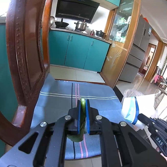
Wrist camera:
[request] Estimate the camera's range to the limp green leaf at <82, 120>. I need it in m.
[reply] 0.10
[request] Estimate the camera's range to the spot at <53, 62>. I need it in m.
[reply] 1.53
[request] Estimate the camera's range to the spot at <100, 22>. I need it in m.
[reply] 1.57
[request] Estimate the camera's range to the spot at <147, 81>. I need it in m.
[reply] 3.03
[request] Estimate the camera's range to the spot at <148, 79>. I need it in m.
[reply] 3.04
[request] Estimate the camera's range to the spot at <93, 139>. I need it in m.
[reply] 0.21
[request] Is the spot at <73, 136> set back farther from the camera than the spot at <113, 77>? Reply YES or NO.
[reply] NO.
